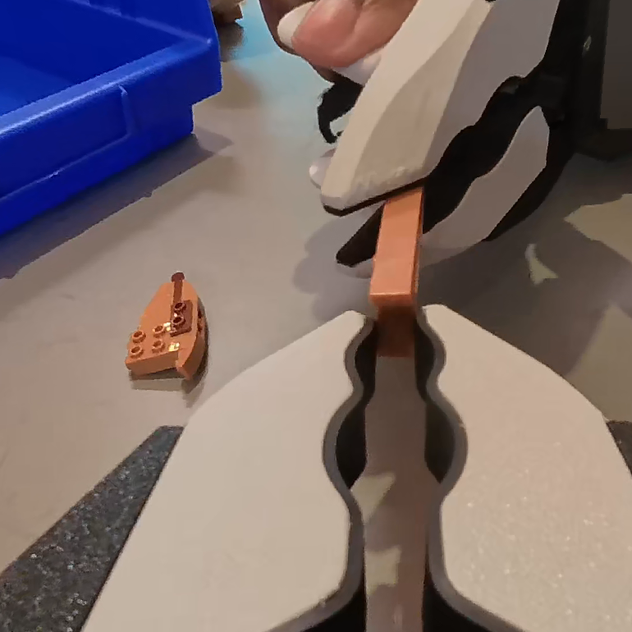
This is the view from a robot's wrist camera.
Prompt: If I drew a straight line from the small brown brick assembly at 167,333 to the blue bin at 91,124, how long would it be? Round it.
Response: 12cm.

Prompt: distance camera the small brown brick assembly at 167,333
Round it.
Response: 25cm.

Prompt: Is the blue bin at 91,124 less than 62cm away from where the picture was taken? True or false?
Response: True.

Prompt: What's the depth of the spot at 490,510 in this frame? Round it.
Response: 8cm.

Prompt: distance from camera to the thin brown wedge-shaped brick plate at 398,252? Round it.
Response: 13cm.

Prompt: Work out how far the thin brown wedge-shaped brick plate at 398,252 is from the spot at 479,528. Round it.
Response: 7cm.

